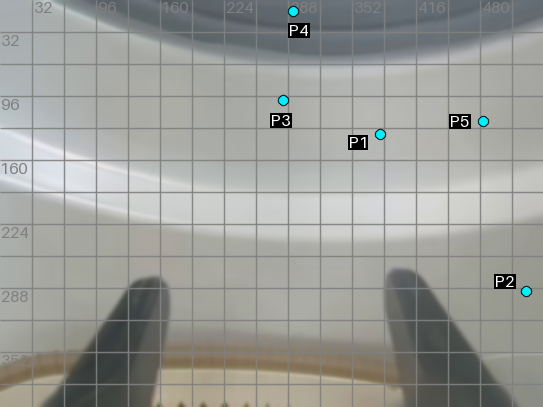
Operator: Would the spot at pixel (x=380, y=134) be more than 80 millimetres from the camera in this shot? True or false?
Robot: true
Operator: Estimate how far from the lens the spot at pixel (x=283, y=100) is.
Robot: about 199 millimetres
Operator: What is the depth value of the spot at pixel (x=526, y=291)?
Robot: about 266 millimetres
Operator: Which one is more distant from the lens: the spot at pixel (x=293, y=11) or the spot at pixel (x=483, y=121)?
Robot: the spot at pixel (x=483, y=121)
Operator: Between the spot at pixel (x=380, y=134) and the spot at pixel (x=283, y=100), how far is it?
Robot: about 40 millimetres
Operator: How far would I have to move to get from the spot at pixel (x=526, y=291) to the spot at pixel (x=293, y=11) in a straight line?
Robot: about 182 millimetres
